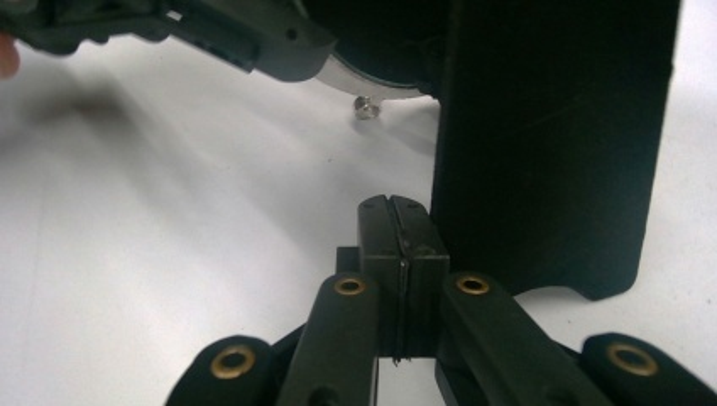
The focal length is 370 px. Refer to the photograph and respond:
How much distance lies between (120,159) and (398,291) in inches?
6.07

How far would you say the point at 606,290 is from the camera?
113 millimetres

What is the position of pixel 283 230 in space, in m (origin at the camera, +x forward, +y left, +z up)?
(0.138, 0.028, -0.011)

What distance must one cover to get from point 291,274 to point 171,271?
0.045m

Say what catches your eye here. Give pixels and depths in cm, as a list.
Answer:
- small silver stud (366, 107): 16.8 cm

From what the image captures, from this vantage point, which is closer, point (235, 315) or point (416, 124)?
point (235, 315)

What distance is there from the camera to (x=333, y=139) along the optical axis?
6.33 inches

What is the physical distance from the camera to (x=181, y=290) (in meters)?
0.129

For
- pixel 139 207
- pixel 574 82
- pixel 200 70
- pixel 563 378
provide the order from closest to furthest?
pixel 563 378, pixel 574 82, pixel 139 207, pixel 200 70

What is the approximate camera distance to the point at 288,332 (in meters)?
0.118

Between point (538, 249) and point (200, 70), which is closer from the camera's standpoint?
point (538, 249)

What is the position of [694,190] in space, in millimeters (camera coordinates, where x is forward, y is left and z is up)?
(131, -121, 4)

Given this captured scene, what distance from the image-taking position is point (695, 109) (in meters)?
0.152

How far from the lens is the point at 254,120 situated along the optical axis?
0.172 meters

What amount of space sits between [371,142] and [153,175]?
0.096 meters

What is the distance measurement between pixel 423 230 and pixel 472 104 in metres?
0.033

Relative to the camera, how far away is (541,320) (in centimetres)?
11.2

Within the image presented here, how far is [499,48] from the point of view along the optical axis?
8.3 cm
